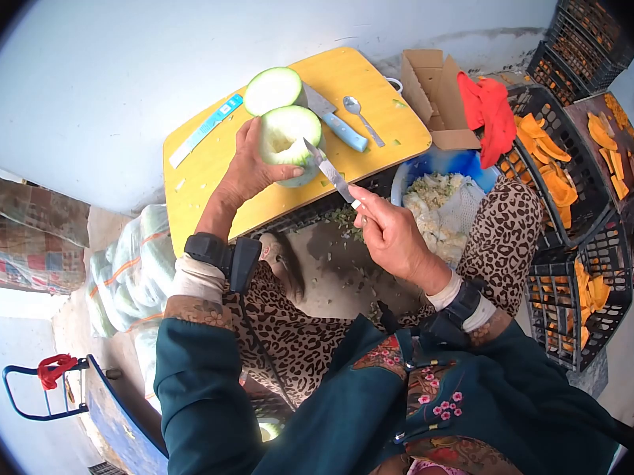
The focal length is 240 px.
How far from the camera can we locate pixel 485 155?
0.475m

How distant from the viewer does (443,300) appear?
0.270 m

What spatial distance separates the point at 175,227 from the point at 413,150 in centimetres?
53.3

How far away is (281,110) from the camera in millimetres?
356

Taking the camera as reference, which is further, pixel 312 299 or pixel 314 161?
pixel 312 299

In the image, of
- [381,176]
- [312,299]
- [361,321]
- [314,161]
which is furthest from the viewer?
[312,299]

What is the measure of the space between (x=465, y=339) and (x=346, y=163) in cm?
35.5

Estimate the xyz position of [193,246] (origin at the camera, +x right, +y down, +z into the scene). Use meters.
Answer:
(-0.143, 0.010, 0.258)

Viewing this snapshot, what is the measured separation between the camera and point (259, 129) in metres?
0.339

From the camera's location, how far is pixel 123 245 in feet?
2.034

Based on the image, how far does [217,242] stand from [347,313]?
1.621 feet

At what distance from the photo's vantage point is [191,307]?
0.233 metres

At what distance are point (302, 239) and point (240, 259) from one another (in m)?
0.460

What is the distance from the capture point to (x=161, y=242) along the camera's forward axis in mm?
572

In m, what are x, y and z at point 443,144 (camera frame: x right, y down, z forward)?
(0.308, -0.230, 0.508)

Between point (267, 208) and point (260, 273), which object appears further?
point (260, 273)

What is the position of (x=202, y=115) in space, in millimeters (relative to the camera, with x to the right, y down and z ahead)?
(-309, -332, 545)

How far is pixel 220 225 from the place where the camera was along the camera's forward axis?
285 millimetres

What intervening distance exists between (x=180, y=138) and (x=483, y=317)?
755 millimetres

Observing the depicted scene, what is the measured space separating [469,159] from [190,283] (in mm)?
743

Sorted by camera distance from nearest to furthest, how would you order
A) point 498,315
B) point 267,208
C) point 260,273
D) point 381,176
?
point 498,315 → point 267,208 → point 260,273 → point 381,176

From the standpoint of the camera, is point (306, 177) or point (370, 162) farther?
point (370, 162)

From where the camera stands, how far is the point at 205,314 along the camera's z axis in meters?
0.238
